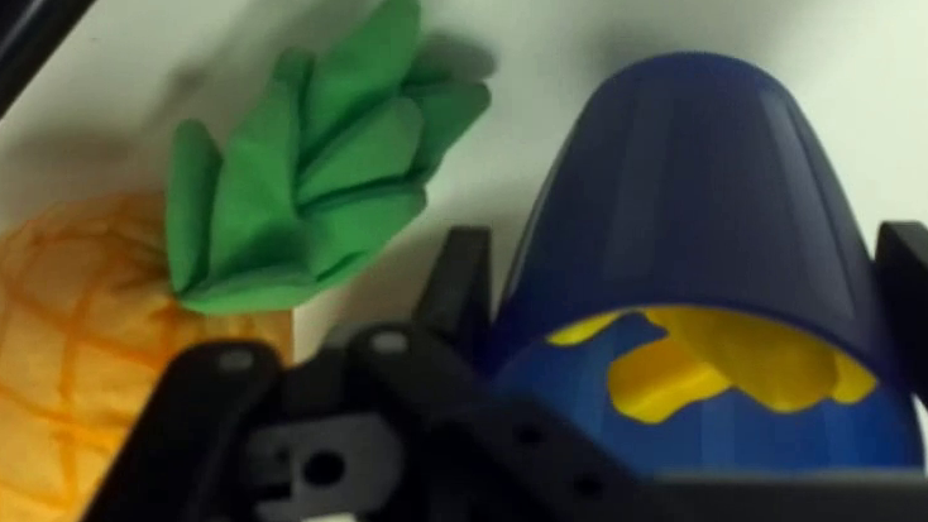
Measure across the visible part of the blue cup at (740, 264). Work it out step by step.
Physical span ≈ 5.7 cm
Endpoints: (513, 264), (870, 264)
Span in pixels = 870 − 513 = 357 px
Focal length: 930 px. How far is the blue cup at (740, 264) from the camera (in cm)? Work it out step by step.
Depth = focal length × physical span / span in pixels = 930 × 5.7 / 357 = 14.8 cm
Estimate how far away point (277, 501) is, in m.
0.113
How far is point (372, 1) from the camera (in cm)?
20.9
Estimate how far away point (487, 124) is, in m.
0.228
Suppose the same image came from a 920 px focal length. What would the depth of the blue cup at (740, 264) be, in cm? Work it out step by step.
Depth = focal length × physical span / span in pixels = 920 × 5.7 / 357 = 14.7 cm
